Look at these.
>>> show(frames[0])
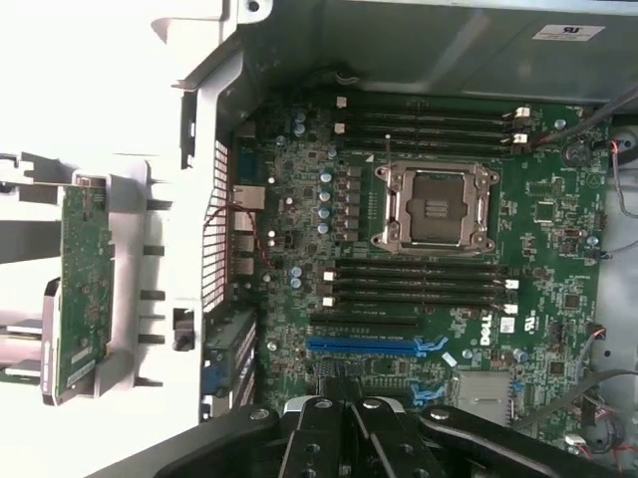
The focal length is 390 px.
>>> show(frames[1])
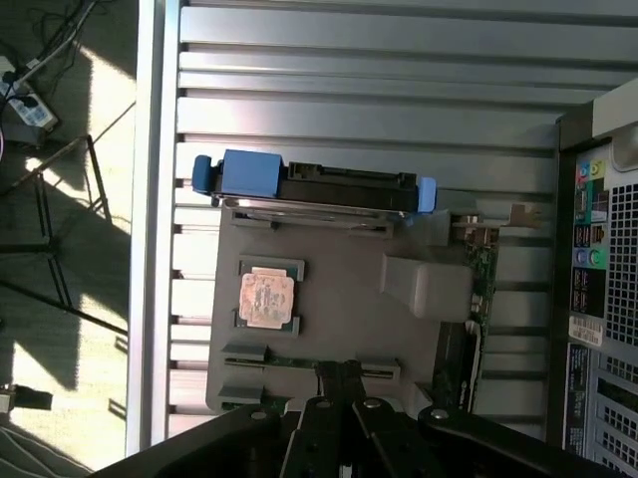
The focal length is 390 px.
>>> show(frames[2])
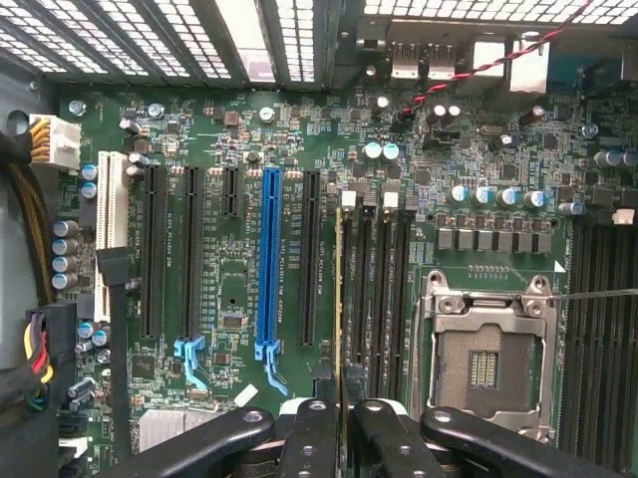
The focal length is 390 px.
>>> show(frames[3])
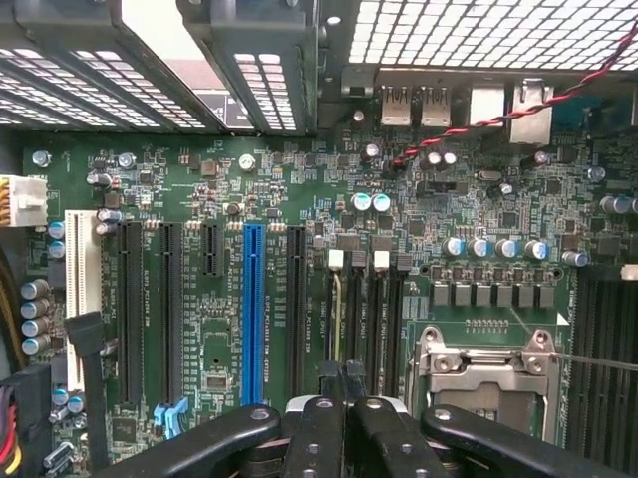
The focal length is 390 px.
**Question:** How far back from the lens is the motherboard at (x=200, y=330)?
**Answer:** approx. 0.196 m

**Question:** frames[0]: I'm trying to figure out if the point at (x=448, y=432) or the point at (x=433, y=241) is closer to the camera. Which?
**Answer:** the point at (x=448, y=432)

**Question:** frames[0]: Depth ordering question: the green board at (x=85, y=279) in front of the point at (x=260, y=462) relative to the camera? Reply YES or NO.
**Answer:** NO

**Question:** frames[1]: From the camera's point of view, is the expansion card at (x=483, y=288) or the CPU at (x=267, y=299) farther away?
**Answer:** the CPU

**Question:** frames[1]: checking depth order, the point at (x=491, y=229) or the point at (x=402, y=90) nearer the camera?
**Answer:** the point at (x=491, y=229)

